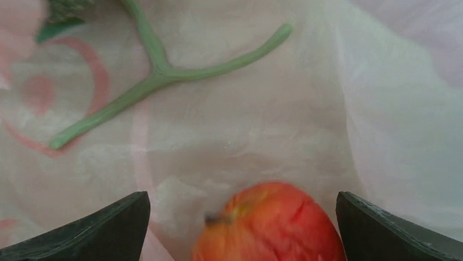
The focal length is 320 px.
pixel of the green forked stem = (158, 77)
